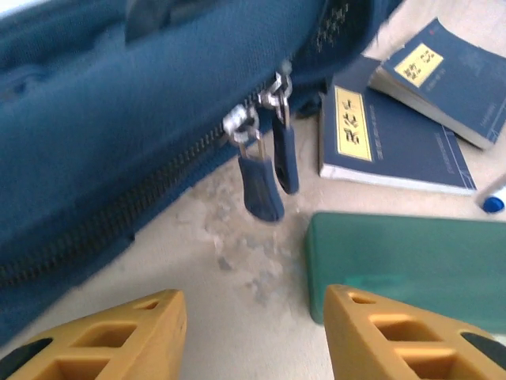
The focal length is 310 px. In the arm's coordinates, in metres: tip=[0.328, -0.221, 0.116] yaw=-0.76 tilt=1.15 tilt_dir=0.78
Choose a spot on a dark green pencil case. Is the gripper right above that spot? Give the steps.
Dark green pencil case: at (411, 253)
Going straight down, the gripper lands at: (240, 363)
Error right in the picture ≈ 0.106 m
Error up in the picture ≈ 0.060 m
Picture right, in the arm's axes = (cos(yaw), sin(yaw)) = (cos(-0.76), sin(-0.76)) = (0.725, -0.689)
Picture up, in the arm's axes = (-sin(yaw), cos(yaw)) = (0.689, 0.725)
Move = error right · picture right + error up · picture up = 0.106 · (0.725, -0.689) + 0.060 · (0.689, 0.725) = (0.118, -0.030) m
Target = tip + move = (0.328, -0.221) + (0.118, -0.030) = (0.446, -0.251) m
Distance to move = √(0.118² + (-0.030)²) = 0.122 m
Lined up (within 0.02 m)? 0.122 ≥ 0.02, so no
